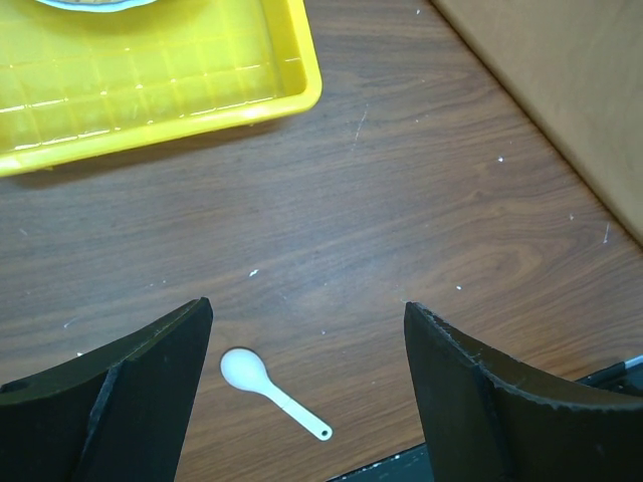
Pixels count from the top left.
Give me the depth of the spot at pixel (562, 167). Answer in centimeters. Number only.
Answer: 43
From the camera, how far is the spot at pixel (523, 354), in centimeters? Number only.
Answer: 45
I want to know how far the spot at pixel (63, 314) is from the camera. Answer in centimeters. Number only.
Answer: 30
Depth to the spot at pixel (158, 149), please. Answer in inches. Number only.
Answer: 12
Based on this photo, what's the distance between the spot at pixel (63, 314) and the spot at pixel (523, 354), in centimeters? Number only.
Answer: 46
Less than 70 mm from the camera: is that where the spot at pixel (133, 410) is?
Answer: No
